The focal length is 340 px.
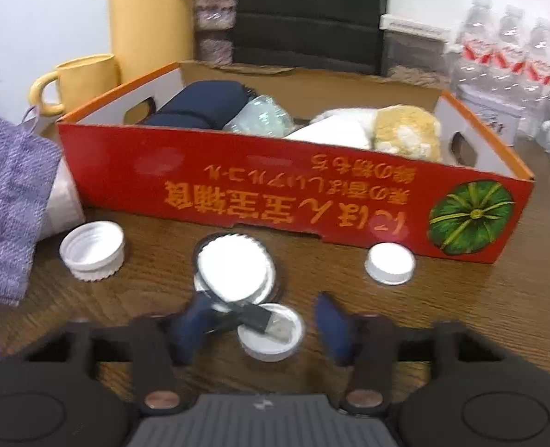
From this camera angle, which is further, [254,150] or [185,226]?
[185,226]

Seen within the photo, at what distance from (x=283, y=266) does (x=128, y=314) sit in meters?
0.09

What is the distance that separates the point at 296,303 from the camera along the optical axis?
18.3 centimetres

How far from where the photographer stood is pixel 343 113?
0.30 m

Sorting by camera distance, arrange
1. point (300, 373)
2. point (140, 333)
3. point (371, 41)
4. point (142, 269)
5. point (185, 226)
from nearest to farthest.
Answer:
1. point (140, 333)
2. point (300, 373)
3. point (142, 269)
4. point (185, 226)
5. point (371, 41)

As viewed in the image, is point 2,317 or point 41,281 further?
point 41,281

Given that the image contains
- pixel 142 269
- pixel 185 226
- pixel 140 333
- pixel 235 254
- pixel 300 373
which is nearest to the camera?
pixel 140 333

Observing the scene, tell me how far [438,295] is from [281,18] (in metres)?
0.50

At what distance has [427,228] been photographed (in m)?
0.20

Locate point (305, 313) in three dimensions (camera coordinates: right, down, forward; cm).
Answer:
(1.6, 4.7, 17.7)

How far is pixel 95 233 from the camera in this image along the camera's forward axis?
0.635 feet

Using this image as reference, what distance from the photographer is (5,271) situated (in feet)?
0.45

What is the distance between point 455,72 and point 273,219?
46.8 centimetres

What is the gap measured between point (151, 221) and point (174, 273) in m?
0.06

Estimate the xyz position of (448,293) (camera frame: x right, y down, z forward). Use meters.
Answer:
(0.107, 0.044, 0.192)

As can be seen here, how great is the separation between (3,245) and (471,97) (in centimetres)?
55.0

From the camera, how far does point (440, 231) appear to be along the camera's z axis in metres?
0.20

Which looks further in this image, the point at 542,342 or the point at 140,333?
the point at 542,342

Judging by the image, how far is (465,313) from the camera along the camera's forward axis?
0.18 meters

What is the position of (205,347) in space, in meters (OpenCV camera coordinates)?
(-0.033, 0.060, 0.157)

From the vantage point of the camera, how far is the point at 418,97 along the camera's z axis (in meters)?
0.36

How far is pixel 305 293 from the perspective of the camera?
18.9cm

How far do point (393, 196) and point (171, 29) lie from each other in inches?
17.03
